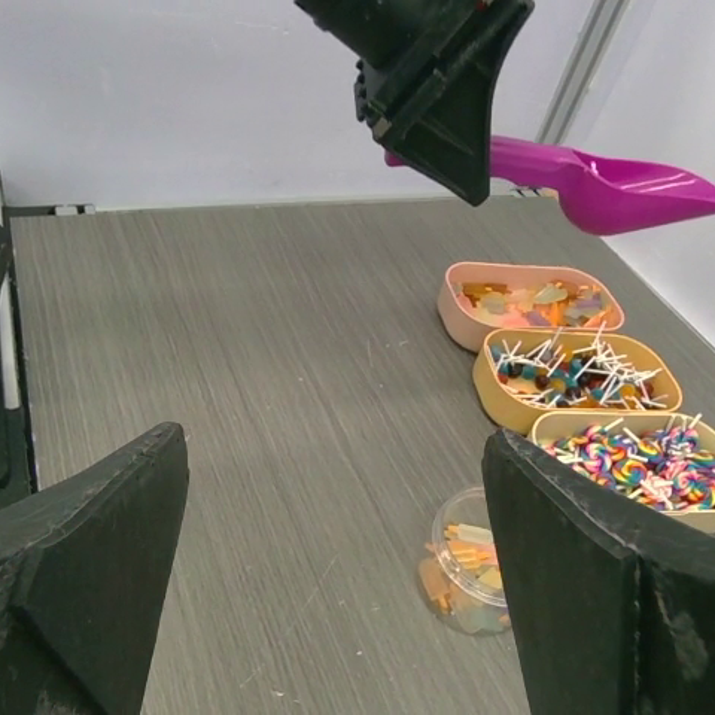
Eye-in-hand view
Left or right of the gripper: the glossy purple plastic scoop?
right
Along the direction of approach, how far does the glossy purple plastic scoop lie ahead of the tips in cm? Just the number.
24
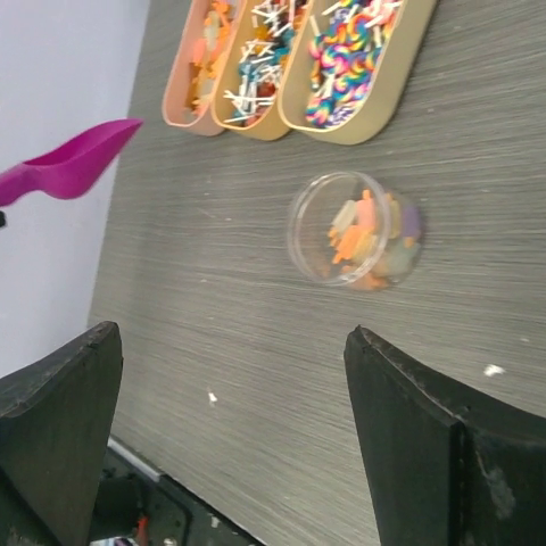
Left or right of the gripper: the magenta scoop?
left
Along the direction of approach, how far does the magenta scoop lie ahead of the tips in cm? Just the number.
26
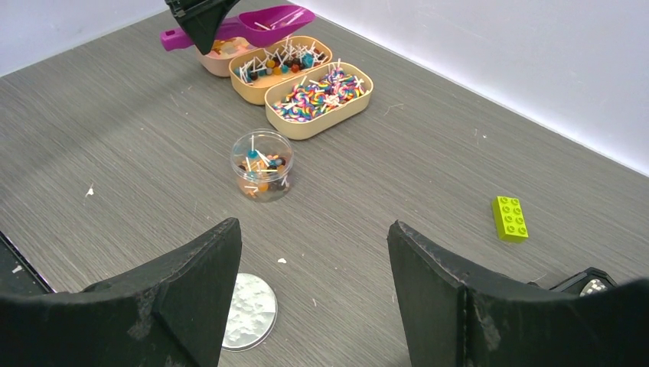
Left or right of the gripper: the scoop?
left
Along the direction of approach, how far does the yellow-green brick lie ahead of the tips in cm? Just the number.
19
